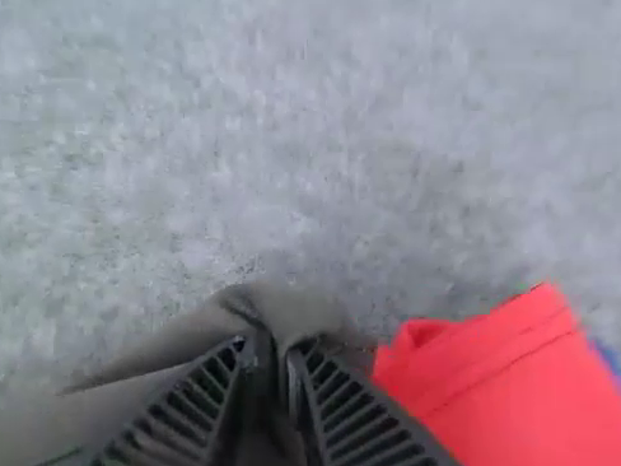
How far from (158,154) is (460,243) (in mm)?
134

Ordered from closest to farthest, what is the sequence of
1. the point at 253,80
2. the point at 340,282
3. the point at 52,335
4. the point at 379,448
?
the point at 379,448, the point at 52,335, the point at 340,282, the point at 253,80

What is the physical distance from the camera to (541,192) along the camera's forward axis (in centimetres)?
27.1

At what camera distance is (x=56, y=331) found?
0.657ft

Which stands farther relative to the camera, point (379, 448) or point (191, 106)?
point (191, 106)

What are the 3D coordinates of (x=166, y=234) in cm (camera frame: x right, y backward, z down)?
(-5.6, -22.4, 0.1)

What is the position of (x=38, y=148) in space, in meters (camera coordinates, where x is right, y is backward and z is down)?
(-0.107, -0.230, -0.033)

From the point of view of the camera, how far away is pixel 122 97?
0.814 ft

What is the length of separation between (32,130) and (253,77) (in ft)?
0.32

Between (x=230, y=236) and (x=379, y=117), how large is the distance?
95 mm

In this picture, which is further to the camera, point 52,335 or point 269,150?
point 269,150

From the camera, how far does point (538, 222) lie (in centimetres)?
26.4

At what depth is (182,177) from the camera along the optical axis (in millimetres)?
237

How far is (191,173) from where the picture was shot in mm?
238

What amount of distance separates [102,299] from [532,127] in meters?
0.22

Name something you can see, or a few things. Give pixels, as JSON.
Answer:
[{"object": "red shirt", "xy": [510, 420]}]

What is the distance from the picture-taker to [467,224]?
255 millimetres

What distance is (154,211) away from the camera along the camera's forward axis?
0.23 meters
